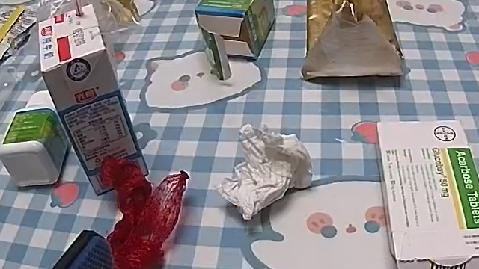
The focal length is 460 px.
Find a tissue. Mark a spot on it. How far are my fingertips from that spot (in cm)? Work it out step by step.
Where the fingertips would meet: at (306, 237), depth ≈ 12.9 cm
Tissue: at (276, 164), depth ≈ 27.8 cm
Forward = object depth - fingertip depth = 27.8 - 12.9 = 14.9 cm
Right of the fingertips ≈ -1.7 cm
Down from the fingertips ≈ -0.3 cm
Straight-line distance = sqrt(forward^2 + right^2 + down^2) = sqrt(14.9^2 + (-1.7)^2 + (-0.3)^2) = 15.0 cm
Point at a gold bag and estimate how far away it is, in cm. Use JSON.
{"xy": [351, 29], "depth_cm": 33.6}
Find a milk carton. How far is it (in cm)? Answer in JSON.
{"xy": [76, 63], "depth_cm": 23.3}
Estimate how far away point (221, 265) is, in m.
0.258
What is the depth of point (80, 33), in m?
0.250
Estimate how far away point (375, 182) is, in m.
0.302
